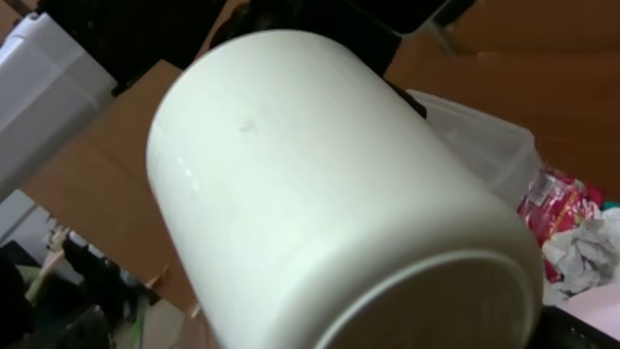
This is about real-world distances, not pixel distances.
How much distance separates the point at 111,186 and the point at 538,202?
713 millimetres

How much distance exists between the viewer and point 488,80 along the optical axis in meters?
0.795

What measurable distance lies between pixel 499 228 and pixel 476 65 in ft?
2.829

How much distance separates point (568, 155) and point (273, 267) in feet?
1.889

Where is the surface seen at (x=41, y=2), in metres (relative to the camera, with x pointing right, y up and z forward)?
(-0.129, 0.083, 0.224)

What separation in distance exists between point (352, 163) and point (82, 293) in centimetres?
322.2

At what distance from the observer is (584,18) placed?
2.020ft

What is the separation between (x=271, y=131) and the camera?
88mm

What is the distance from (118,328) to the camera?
3029mm

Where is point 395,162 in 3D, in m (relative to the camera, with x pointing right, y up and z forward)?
(0.015, 0.002, 0.082)

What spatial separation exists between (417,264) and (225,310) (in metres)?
0.032

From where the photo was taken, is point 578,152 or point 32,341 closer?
point 32,341

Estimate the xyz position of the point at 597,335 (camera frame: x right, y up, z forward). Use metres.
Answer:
(0.048, -0.027, 0.077)

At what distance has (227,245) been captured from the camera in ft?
0.265

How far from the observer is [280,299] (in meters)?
0.069

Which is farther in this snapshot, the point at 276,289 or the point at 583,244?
the point at 583,244

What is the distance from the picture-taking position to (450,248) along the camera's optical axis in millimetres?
70

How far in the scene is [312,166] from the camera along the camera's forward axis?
0.080 metres

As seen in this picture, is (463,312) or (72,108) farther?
(72,108)

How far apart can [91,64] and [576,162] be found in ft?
1.709

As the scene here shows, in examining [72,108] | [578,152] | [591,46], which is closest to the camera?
[72,108]

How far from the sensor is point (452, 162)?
86mm

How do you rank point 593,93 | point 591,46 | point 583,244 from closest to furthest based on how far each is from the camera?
1. point 583,244
2. point 593,93
3. point 591,46
